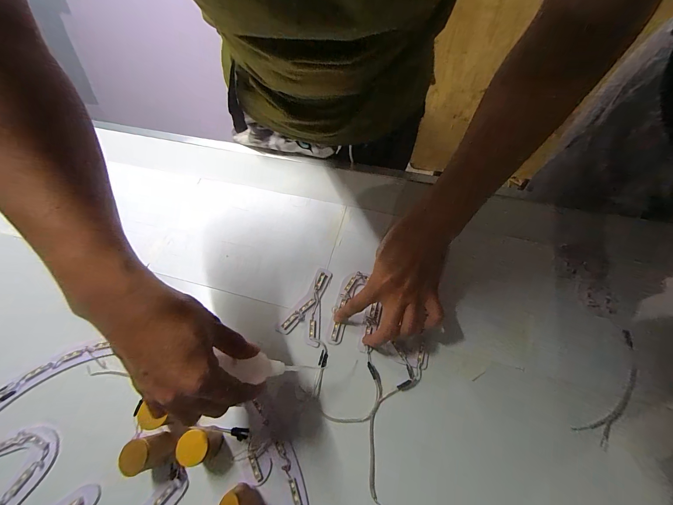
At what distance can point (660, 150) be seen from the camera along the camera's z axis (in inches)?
14.58

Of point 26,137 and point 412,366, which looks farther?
point 412,366

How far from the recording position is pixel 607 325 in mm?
381

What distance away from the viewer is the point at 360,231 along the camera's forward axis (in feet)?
1.519

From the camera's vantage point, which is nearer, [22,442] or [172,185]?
[22,442]

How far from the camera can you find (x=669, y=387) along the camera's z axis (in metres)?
0.345

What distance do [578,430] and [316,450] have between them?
12.09 inches

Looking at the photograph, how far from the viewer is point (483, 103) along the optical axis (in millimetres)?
319

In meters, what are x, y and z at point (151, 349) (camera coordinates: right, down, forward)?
(-0.145, 0.076, 0.224)

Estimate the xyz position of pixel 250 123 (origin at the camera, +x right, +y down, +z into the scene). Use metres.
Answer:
(-0.157, -0.235, 0.521)

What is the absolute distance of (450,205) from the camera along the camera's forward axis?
1.091ft

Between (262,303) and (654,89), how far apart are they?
0.575 meters

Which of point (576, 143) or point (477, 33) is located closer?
point (576, 143)

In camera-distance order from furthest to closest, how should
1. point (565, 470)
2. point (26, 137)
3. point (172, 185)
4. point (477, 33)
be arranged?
point (477, 33) > point (172, 185) > point (565, 470) > point (26, 137)

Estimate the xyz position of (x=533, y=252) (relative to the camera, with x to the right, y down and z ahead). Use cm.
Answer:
(30.4, 0.0, 44.1)

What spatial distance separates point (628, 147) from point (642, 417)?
0.342m

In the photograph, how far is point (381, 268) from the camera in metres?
0.339

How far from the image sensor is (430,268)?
0.336 meters

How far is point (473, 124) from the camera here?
32.6 centimetres

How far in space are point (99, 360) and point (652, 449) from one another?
686 mm

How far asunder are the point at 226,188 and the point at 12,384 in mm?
401

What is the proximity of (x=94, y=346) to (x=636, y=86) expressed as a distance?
796 mm

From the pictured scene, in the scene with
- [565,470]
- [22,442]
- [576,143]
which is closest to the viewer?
[565,470]
